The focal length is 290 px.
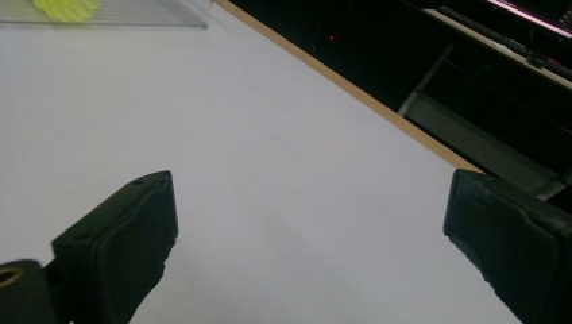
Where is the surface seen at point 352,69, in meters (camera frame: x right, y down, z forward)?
(0.405, -0.557, 1.743)

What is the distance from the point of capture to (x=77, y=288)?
0.179 ft

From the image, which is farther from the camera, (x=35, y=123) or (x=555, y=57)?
(x=555, y=57)

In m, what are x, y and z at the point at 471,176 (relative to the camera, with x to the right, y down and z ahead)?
(0.053, 0.004, 0.083)

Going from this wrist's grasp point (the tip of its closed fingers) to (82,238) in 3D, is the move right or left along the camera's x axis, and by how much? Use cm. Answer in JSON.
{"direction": "left", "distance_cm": 4.7}

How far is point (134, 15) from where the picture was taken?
1.093ft

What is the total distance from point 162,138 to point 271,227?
4.33 inches

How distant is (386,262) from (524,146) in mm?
1625

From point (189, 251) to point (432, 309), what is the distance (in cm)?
16.9

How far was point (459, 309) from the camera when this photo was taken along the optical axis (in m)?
0.211

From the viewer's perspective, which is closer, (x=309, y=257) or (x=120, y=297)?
(x=120, y=297)

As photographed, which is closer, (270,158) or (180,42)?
(270,158)

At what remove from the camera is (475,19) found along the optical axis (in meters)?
1.324

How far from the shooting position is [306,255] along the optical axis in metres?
0.196

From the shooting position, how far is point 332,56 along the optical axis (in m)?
1.866

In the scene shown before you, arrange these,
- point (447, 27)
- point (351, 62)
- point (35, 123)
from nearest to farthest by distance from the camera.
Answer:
point (35, 123)
point (447, 27)
point (351, 62)

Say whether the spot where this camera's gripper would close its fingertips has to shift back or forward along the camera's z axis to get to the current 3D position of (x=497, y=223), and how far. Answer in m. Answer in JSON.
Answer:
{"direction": "back", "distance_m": 0.039}

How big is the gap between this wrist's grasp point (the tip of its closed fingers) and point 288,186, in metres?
0.126

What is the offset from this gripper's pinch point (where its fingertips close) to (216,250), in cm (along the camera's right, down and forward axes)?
(-5.0, 4.4, 6.3)

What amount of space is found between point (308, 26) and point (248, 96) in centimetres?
154.8

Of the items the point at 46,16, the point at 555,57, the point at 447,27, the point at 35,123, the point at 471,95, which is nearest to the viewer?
the point at 35,123

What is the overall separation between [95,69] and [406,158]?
13.26 inches

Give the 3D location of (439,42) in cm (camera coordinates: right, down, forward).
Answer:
(75.3, -58.8, 141.9)

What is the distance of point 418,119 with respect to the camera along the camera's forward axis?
1655mm

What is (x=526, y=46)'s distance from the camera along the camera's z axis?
1245 mm

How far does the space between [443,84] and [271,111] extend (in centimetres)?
153.2

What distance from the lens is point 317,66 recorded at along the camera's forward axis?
1.681 ft
